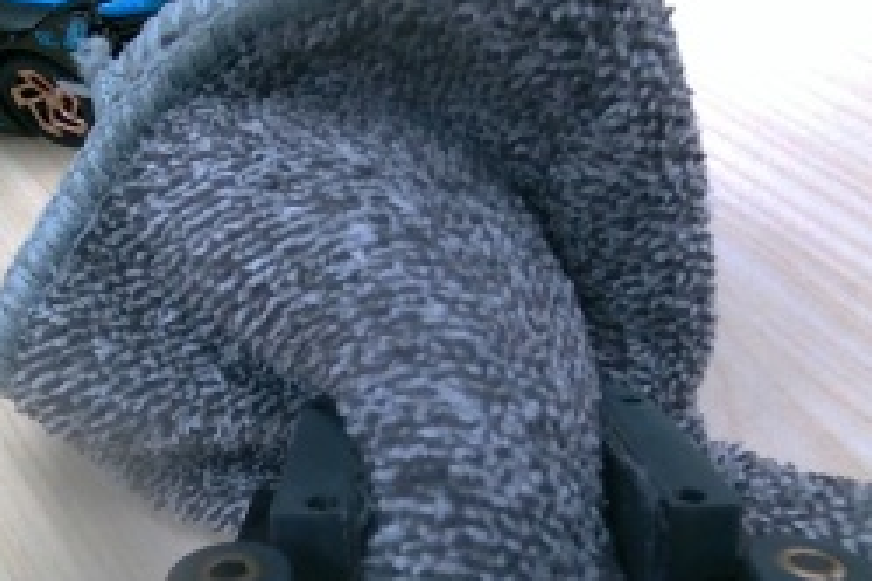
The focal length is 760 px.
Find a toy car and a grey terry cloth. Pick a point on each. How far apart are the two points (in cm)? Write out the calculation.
Toy car: pixel (5, 29), depth ≈ 15.3 cm
Grey terry cloth: pixel (372, 218), depth ≈ 8.5 cm
Difference across the image ≈ 9.5 cm
Depth difference = 15.3 - 8.5 = 6.8 cm
Distance = √(difference across the image² + depth difference²) = √(9.5² + 6.8²) = 11.7 cm
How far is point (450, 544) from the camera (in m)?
0.071
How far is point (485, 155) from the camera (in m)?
0.092
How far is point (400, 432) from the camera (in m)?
0.077
